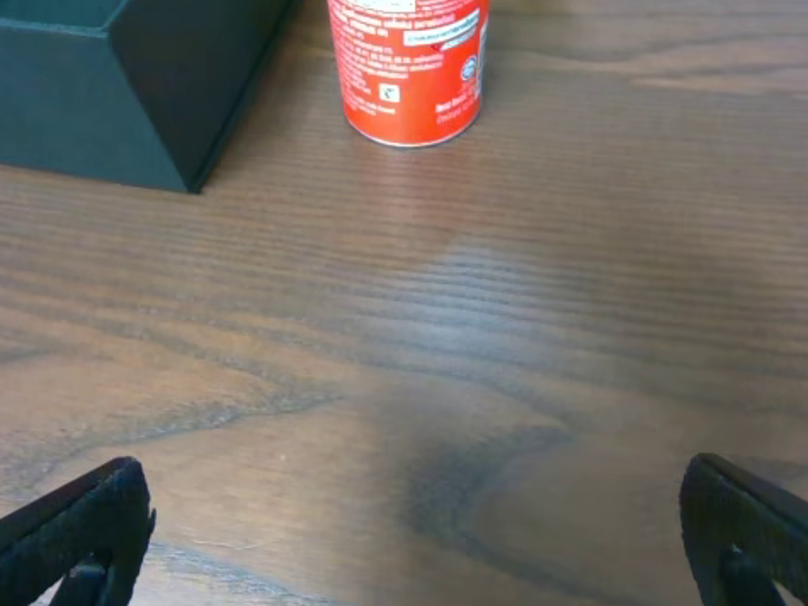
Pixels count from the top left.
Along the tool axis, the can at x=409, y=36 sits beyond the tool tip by 153 millimetres.
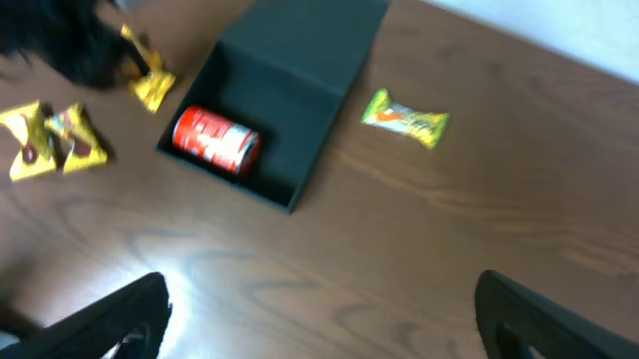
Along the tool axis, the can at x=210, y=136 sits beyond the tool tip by 349 millimetres.
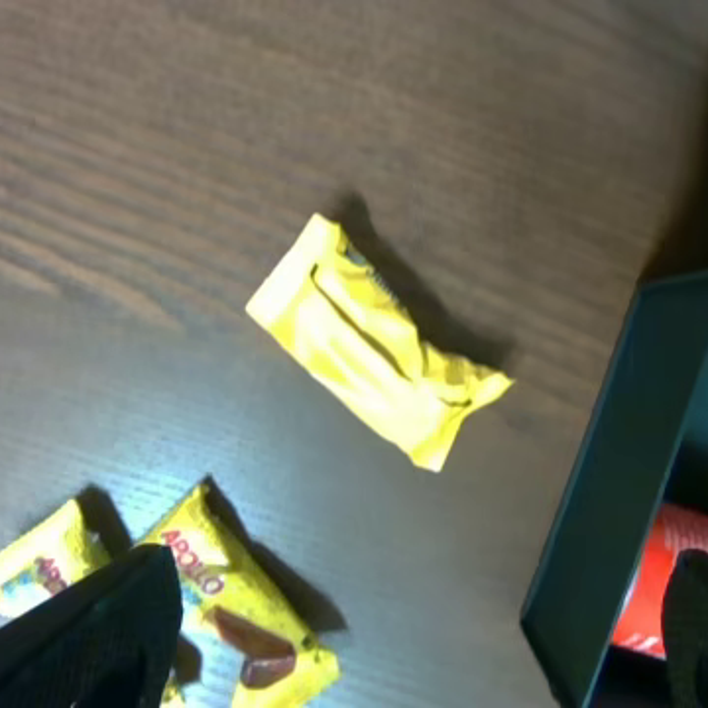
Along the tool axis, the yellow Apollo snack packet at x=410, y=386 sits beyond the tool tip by 172 millimetres.
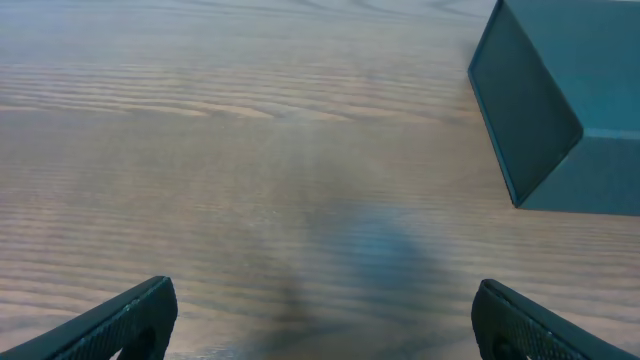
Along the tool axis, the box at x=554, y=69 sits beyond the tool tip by 162 millimetres.
